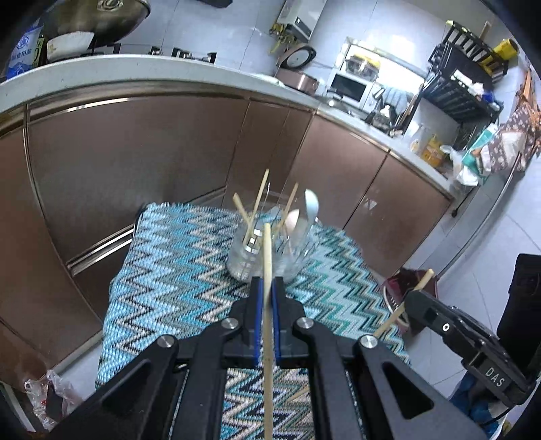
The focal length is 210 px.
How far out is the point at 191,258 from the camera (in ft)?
1.24

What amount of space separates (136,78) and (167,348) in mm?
378

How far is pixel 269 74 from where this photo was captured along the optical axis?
1.26 metres

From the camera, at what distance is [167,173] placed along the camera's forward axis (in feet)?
1.45

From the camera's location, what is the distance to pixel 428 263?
2.559 feet

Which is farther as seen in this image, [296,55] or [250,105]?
[296,55]

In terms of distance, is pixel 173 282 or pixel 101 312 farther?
pixel 101 312

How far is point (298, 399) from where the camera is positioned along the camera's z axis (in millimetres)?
232

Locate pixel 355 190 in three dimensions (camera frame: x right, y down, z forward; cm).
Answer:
(48.0, -20.4, 104.8)

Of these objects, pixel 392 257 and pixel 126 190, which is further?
pixel 392 257

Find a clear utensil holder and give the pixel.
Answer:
[243,260]

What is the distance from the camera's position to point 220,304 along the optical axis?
12.91 inches

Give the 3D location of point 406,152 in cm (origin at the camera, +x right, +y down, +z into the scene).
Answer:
(69.1, -37.5, 81.5)

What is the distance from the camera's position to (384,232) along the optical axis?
105.1 cm

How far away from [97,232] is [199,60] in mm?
661

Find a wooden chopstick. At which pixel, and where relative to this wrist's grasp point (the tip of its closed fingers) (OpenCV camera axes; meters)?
(267, 355), offset (0.000, 0.043, -0.020)

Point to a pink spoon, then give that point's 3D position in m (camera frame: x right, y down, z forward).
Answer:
[293,218], at (0.041, -0.015, 0.328)

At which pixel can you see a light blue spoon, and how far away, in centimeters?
(311, 204), 33.5 centimeters

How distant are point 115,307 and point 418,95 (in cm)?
180.9

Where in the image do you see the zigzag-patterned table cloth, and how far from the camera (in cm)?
(176, 291), 31.7 cm

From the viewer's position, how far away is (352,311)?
0.40 metres

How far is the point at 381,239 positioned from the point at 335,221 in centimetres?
30.0
